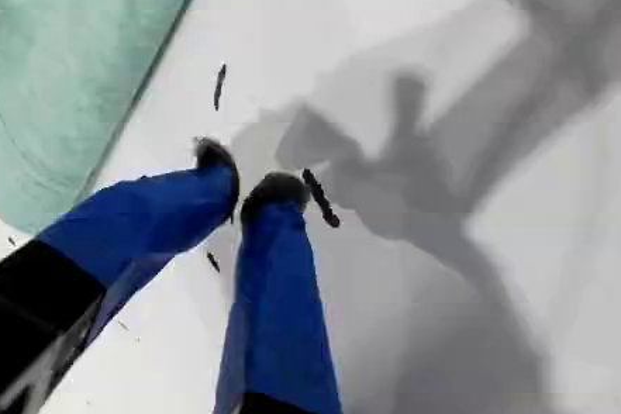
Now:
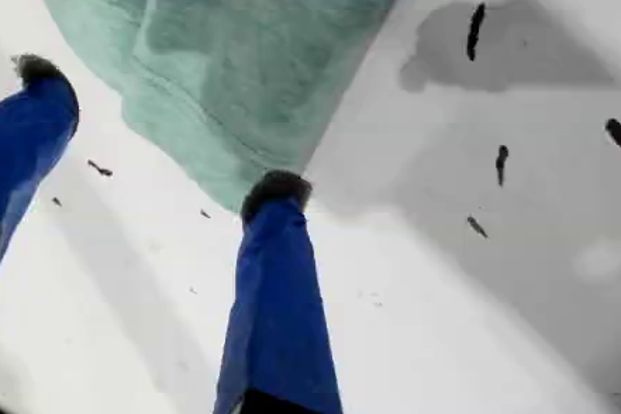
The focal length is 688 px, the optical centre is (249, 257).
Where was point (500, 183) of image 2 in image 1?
[231, 222]
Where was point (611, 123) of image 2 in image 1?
[306, 174]
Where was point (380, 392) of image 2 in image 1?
out of view
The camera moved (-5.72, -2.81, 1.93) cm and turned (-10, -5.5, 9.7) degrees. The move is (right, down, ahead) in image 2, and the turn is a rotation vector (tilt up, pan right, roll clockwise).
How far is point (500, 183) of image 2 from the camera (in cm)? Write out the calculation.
Match in image 1: (231, 222)
Lens distortion: small
Without the rotation = (231, 222) rotated by (10, 5.5, -9.7) degrees = (281, 98)
Shift in x = 281 - 500 = -219 px
Pixels from centre = 281 - 249 = 32 px
Depth = (focal length * move right - pixels from centre * move ahead) / shift = (688 * (-5.72) - 32 * 1.93) / (-219) = (-3935.36 - 61.76) / (-219) = -3997.12 / (-219) = 18.3 cm
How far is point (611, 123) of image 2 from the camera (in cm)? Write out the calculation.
Match in image 1: (306, 174)
Lens distortion: small
Without the rotation = (306, 174) rotated by (10, 5.5, -9.7) degrees = (350, 32)
Shift in x = 350 - 611 = -261 px
Pixels from centre = 350 - 249 = 101 px
Depth = (focal length * move right - pixels from centre * move ahead) / shift = (688 * (-5.72) - 101 * 1.93) / (-261) = (-3935.36 - 194.93) / (-261) = -4130.29 / (-261) = 15.8 cm
